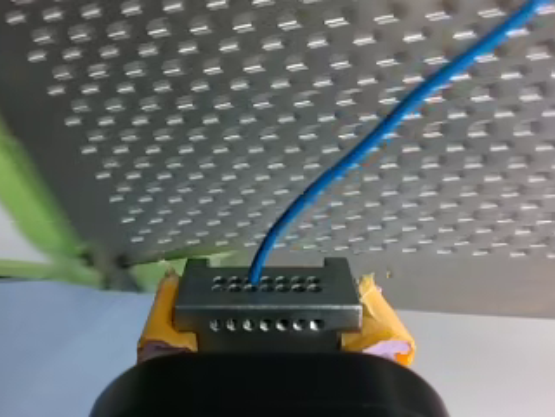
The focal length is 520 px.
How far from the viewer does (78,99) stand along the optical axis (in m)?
0.278

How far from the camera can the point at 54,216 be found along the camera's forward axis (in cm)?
35.9

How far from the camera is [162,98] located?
269 millimetres

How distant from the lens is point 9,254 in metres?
0.410

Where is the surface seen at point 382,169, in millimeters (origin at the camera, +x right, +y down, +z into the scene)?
(56, -21, 281)

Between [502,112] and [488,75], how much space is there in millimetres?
22

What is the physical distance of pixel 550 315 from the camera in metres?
0.352

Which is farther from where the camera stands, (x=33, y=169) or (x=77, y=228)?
(x=77, y=228)

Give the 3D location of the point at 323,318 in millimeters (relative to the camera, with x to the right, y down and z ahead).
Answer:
(10, 24, 113)

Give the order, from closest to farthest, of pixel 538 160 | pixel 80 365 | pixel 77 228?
pixel 538 160
pixel 77 228
pixel 80 365

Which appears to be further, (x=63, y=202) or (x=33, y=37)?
(x=63, y=202)

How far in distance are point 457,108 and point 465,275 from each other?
0.425 ft

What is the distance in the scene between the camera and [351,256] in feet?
1.111

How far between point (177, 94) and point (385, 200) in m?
0.128

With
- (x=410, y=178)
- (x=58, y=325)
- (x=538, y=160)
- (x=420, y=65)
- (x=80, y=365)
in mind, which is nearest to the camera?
(x=420, y=65)

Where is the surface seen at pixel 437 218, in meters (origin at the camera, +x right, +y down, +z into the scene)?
(0.091, 0.006, 0.302)

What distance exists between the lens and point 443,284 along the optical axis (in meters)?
0.346

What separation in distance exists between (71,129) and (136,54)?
72 mm

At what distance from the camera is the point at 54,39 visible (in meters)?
0.252

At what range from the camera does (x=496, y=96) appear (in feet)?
0.791

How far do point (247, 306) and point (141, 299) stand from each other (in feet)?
1.089

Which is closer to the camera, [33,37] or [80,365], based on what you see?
[33,37]
